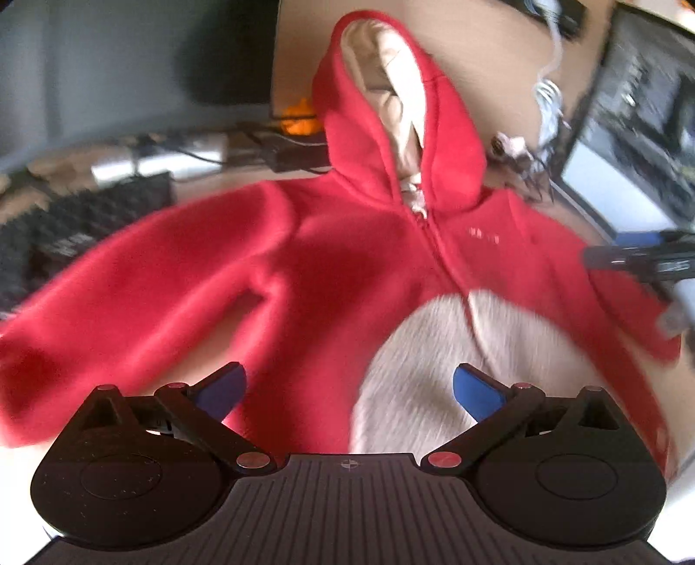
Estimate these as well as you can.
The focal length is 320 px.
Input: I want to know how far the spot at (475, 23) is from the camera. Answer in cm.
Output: 31.6 cm
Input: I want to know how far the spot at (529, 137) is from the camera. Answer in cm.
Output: 48.2 cm
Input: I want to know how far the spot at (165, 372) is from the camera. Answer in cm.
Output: 18.8 cm
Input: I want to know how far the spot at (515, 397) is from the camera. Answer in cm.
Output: 8.5 cm
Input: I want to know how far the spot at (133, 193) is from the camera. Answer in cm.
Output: 24.6 cm
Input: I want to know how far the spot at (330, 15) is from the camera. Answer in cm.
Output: 28.6 cm
